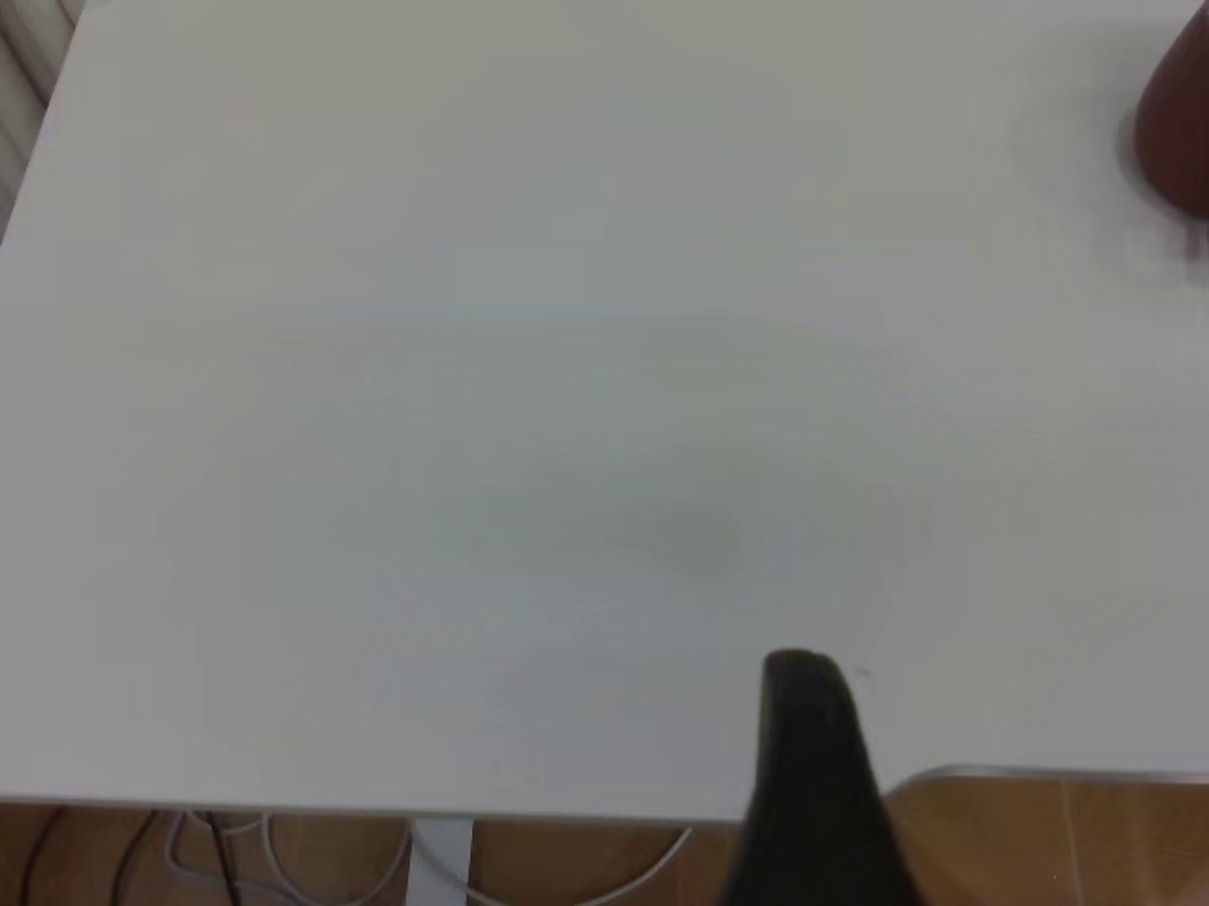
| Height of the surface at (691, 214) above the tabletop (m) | 0.000 |
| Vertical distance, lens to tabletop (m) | 0.450 |
